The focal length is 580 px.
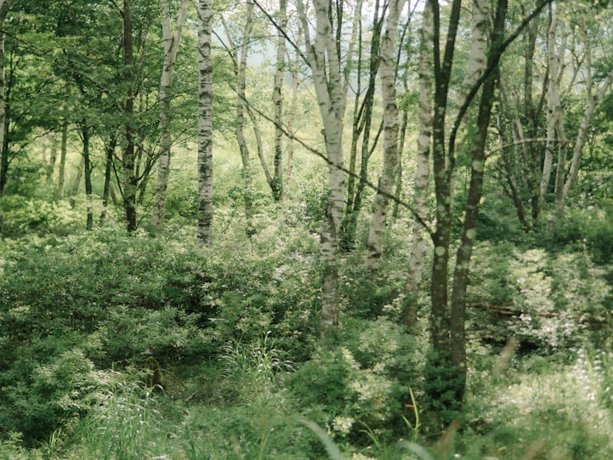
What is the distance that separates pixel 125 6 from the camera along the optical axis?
40.5ft

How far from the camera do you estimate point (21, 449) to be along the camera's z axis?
555 cm

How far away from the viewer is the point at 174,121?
14.6 meters

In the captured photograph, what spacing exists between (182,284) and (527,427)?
631 centimetres

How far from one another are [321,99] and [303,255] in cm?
392

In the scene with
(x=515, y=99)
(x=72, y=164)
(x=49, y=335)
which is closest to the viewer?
(x=49, y=335)

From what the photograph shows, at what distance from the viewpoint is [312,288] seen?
9.53m

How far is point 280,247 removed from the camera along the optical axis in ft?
37.0

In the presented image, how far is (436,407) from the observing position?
19.2 ft

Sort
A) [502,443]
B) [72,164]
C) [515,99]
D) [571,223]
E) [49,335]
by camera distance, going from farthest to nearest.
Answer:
[72,164], [515,99], [571,223], [49,335], [502,443]

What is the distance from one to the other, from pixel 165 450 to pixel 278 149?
12.7 metres

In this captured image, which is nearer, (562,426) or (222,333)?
(562,426)

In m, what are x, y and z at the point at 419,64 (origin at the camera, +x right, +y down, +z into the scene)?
(1.98, -2.92, 10.49)

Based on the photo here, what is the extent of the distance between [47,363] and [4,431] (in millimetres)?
1308

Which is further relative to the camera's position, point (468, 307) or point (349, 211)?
point (349, 211)

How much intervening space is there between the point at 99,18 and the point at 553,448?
12.6 metres

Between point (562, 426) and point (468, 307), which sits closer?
point (562, 426)

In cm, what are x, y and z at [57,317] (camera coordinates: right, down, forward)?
(-390, 137, 891)

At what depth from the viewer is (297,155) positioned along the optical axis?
103ft

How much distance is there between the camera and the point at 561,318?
8.09 metres

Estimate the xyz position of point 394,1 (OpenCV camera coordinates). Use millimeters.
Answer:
(1548, -4038, 10466)

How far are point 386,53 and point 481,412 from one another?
641cm

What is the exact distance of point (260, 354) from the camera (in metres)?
7.49
